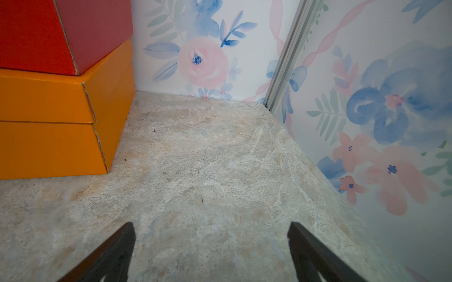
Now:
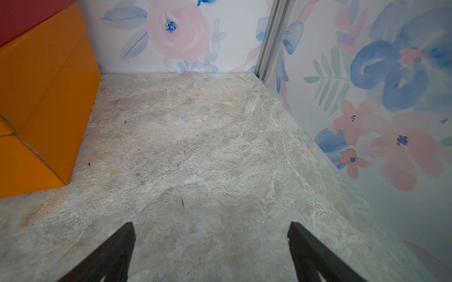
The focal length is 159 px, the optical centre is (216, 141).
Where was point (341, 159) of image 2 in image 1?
[340, 185]
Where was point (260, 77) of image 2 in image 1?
[268, 108]
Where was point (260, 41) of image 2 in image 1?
[269, 79]
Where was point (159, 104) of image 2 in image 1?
[183, 120]
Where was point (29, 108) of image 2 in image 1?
[100, 108]
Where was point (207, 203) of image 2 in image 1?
[223, 203]
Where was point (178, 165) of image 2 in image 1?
[198, 170]
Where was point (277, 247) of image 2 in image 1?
[283, 246]
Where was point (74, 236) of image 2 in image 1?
[114, 214]
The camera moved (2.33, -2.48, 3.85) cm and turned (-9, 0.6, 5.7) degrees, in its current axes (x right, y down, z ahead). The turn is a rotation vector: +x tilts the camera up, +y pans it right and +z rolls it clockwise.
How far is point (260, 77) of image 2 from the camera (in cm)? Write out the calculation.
Same point in image 1: (268, 108)
Lens distortion: small, but non-square pixels can throw off triangulation
Depth by eye ~ 46.5 cm
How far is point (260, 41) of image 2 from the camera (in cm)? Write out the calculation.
Same point in image 1: (269, 79)
Lens distortion: small, but non-square pixels can throw off triangulation
Depth by eye ~ 42.4 cm
